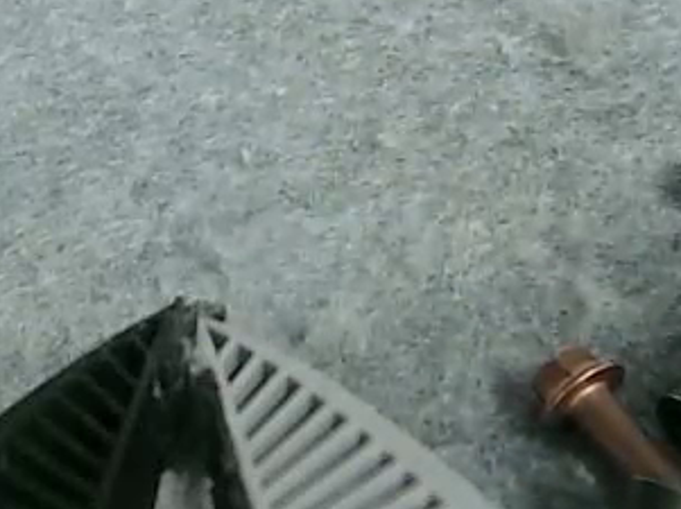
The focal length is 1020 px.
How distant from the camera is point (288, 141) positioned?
0.287 metres

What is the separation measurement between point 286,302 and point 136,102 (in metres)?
0.096

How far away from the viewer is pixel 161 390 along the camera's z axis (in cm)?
12.7

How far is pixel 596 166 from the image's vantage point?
10.47 inches

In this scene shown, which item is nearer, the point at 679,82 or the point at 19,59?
the point at 679,82

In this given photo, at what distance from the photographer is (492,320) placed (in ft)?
0.784

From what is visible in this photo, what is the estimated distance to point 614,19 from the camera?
0.304 meters

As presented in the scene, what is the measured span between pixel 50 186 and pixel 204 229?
0.052 m

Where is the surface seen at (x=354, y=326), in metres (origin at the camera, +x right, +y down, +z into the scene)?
(0.003, 0.017, 0.242)

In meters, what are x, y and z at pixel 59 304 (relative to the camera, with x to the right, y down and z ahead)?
(-0.072, 0.013, 0.257)

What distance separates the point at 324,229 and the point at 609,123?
81 millimetres

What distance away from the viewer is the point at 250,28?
32.5 cm

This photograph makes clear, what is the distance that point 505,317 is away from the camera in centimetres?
23.9

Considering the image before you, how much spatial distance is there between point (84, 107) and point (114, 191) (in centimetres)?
4.1

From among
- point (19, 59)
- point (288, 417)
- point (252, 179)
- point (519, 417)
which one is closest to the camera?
point (288, 417)

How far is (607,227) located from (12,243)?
6.10 inches

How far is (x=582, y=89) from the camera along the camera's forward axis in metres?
0.286

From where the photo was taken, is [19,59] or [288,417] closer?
[288,417]

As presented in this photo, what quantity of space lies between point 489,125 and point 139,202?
98 mm

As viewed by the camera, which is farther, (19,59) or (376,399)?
(19,59)

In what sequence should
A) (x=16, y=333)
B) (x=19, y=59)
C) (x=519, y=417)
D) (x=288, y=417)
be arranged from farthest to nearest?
(x=19, y=59) > (x=16, y=333) > (x=519, y=417) > (x=288, y=417)

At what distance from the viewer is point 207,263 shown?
26.0 centimetres

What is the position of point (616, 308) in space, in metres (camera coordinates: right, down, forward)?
(0.061, 0.012, 0.237)
